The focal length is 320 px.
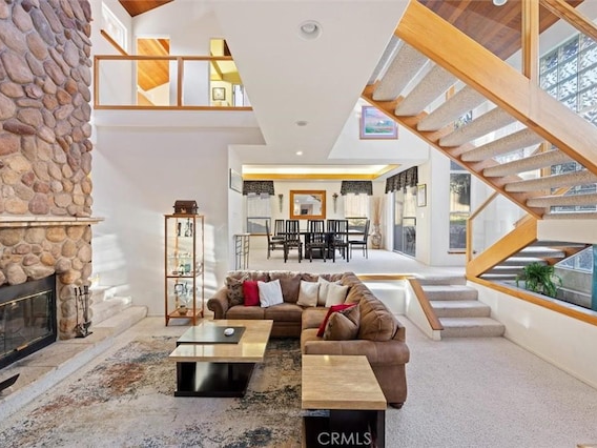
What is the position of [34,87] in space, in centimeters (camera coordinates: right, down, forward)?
(-254, -131, 312)

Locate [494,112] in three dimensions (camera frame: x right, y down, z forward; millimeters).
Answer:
(1671, -954, 2759)

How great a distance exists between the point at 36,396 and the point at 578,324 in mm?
5037

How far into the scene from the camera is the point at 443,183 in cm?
644

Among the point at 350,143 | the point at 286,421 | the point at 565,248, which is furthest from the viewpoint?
the point at 350,143

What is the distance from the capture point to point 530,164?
10.5 feet

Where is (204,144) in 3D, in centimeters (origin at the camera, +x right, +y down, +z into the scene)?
(-146, -123, 502)

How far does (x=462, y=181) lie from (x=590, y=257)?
3020mm

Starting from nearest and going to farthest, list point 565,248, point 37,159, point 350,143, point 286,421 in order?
point 286,421 < point 37,159 < point 565,248 < point 350,143

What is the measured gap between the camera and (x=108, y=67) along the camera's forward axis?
17.4 feet

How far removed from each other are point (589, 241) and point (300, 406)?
3.15 m

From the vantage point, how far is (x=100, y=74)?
16.7 ft

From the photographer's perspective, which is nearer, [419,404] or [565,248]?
[419,404]

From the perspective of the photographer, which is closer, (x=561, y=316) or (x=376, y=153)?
(x=561, y=316)

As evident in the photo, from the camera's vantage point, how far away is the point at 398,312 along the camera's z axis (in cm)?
527

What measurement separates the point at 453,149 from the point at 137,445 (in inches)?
159

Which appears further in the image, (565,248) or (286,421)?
(565,248)

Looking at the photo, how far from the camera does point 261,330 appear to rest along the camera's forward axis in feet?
11.0

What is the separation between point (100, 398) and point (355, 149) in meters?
5.23

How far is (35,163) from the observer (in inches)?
125

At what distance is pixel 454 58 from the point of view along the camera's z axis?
2.26 metres

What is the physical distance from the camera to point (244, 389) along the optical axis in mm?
2779

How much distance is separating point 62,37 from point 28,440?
381cm
